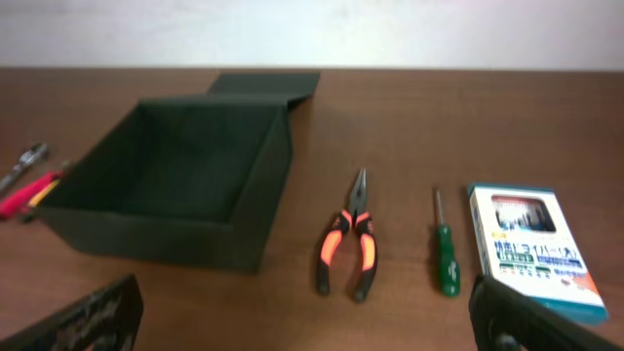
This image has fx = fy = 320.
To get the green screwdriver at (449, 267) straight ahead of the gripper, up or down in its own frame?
down
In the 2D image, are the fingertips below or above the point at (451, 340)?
above
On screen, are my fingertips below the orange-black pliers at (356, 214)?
yes
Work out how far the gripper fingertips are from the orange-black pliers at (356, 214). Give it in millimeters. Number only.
247
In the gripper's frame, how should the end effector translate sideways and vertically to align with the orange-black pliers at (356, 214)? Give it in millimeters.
right: 49, down: 107
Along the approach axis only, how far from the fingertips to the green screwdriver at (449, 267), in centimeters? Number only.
14.6
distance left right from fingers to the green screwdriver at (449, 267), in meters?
right: 0.122
